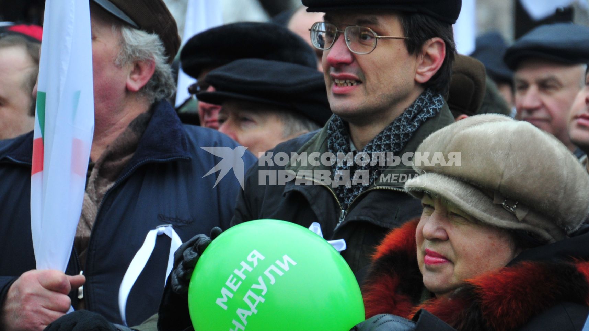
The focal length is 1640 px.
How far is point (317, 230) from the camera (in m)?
5.766
